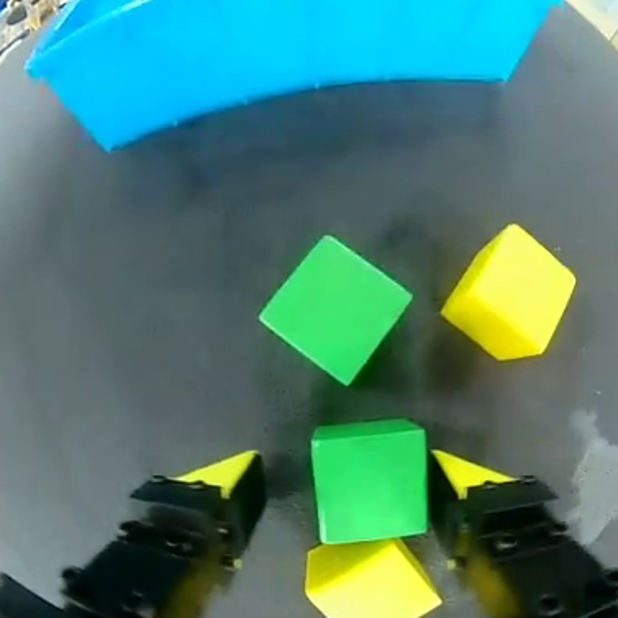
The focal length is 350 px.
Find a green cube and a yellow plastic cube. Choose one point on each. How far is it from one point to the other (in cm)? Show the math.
Green cube: pixel (336, 307), depth ≈ 8.7 cm
Yellow plastic cube: pixel (369, 586), depth ≈ 7.3 cm
Offset across the image ≈ 7.3 cm
Depth offset = 8.7 − 7.3 = 1.4 cm
Total distance = √(offset across the image² + depth offset²) = √(7.3² + 1.4²) = 7.4 cm
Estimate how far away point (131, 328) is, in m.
0.11
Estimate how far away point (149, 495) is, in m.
0.07
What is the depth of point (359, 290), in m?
0.09
